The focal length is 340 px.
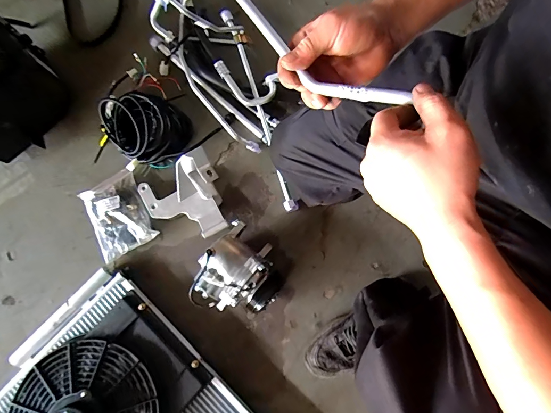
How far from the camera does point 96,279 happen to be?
0.753 m

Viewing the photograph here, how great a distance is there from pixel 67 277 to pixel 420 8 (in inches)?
33.43

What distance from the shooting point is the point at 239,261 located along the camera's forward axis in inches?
25.87

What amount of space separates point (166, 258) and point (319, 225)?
347 millimetres

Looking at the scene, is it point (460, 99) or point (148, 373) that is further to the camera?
point (148, 373)

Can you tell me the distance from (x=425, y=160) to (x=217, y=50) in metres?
0.747

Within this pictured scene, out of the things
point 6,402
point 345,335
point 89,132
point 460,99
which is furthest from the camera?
point 89,132

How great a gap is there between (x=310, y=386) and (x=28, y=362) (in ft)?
1.883

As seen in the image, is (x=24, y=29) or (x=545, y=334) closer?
(x=545, y=334)

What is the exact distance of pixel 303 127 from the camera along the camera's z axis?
0.599 m

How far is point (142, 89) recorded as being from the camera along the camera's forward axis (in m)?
0.796

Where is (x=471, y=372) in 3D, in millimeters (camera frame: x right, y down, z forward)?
(164, 139, 264)

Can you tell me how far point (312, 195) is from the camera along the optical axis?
64.6 centimetres

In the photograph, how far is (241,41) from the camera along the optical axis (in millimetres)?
795

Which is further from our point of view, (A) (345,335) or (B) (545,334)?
(A) (345,335)

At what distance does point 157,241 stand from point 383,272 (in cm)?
50.1

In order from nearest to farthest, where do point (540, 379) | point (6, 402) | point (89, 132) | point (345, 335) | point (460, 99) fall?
point (540, 379), point (460, 99), point (345, 335), point (6, 402), point (89, 132)

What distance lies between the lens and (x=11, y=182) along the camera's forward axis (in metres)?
0.849

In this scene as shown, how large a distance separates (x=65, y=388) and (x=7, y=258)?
0.340 meters

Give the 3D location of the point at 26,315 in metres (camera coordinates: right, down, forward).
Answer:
(-0.527, 0.235, 0.778)

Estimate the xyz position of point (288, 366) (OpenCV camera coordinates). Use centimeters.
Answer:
(2.9, 33.4, 69.8)

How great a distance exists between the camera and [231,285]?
0.645 m

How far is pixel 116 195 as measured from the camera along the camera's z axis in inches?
30.65
